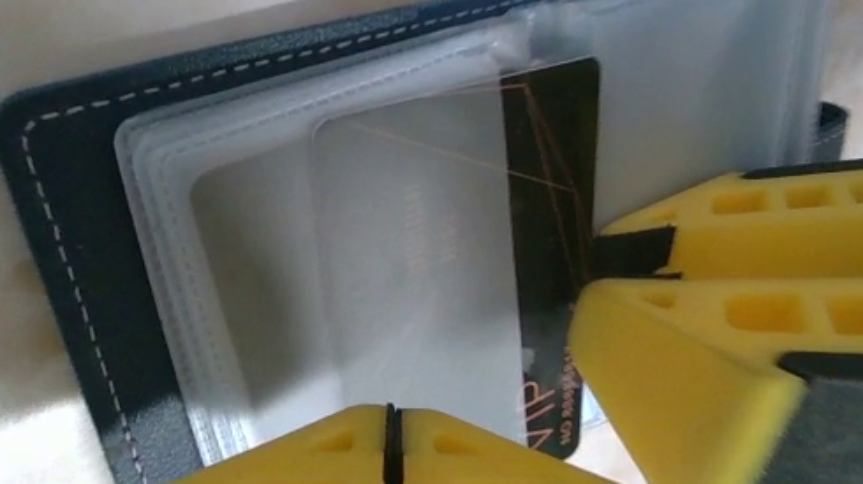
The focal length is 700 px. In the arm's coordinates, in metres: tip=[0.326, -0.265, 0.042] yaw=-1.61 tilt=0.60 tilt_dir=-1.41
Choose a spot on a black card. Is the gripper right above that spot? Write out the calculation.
Black card: pixel (552, 219)
Spot straight below the gripper: (320, 365)
Offset right in the picture ≈ 0.043 m
Offset up in the picture ≈ 0.018 m
Picture right, in the arm's axes = (cos(yaw), sin(yaw)) = (cos(-1.61), sin(-1.61)) = (-0.039, -0.999)
Picture up, in the arm's axes = (-sin(yaw), cos(yaw)) = (0.999, -0.039)
Move = offset right · picture right + offset up · picture up = 0.043 · (-0.039, -0.999) + 0.018 · (0.999, -0.039) = (0.016, -0.044) m
New position = tip + move = (0.326, -0.265) + (0.016, -0.044) = (0.342, -0.309) m
Distance to move = √(0.016² + (-0.044)²) = 0.047 m
Lined up (within 0.02 m)? 0.047 ≥ 0.02, so no
